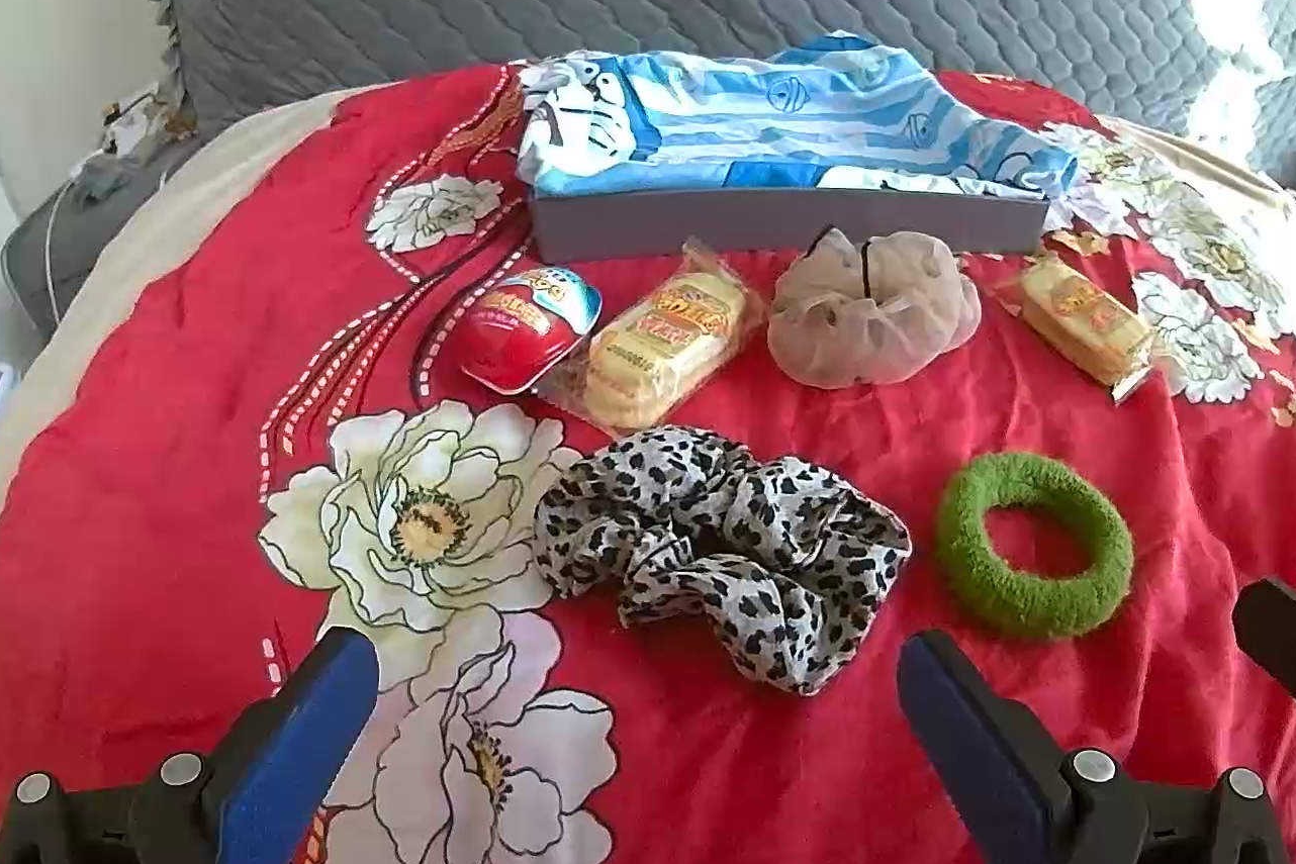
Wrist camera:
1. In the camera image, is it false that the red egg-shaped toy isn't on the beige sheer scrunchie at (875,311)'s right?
No
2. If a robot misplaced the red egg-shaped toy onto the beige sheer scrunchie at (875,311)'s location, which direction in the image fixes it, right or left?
Left
